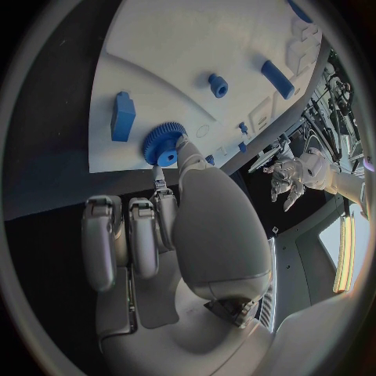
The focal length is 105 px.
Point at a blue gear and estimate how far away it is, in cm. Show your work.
Location: (162, 143)
Edge pixels: (155, 164), (170, 122)
Apparent size = sqrt((170 - 155)^2 + (164 - 122)^2) = 45 px
Real size ≈ 4.9 cm
Distance from the camera = focal length * real size / apparent size = 105 * 4.9 / 45 = 11.4 cm
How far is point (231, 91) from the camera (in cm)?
9.1
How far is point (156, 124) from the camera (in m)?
0.103
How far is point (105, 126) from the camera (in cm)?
7.3
